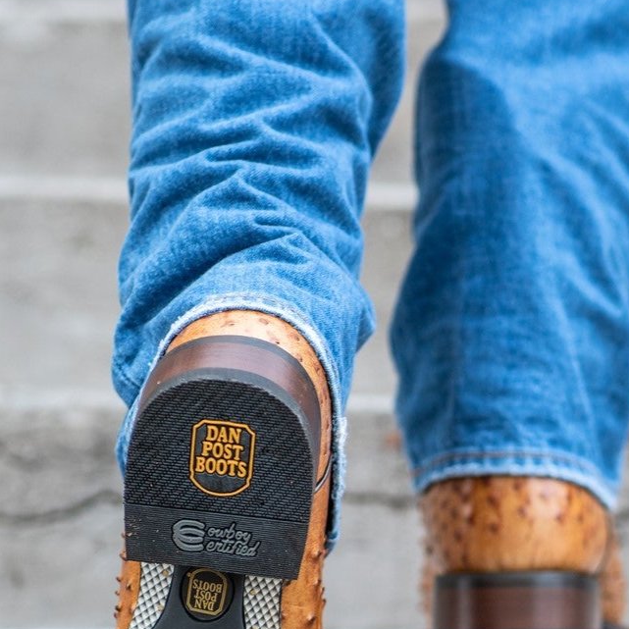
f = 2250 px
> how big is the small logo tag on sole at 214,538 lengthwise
In real life, the small logo tag on sole at 214,538 is about 1.4 inches long.
